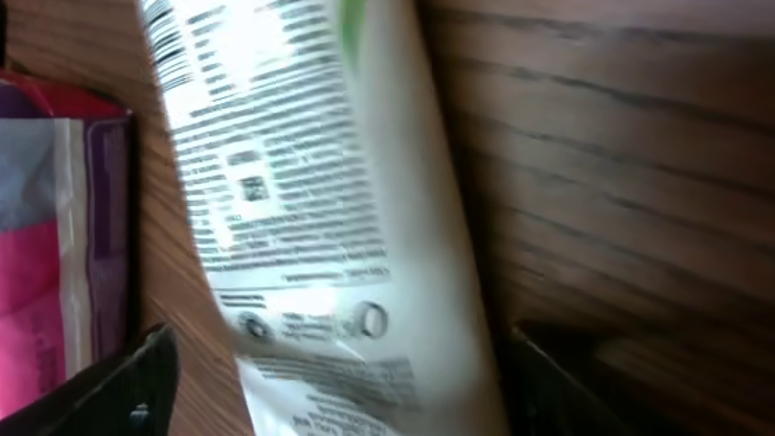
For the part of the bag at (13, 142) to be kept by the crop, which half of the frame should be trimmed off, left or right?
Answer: right
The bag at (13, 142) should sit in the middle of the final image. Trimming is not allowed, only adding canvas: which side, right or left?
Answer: left
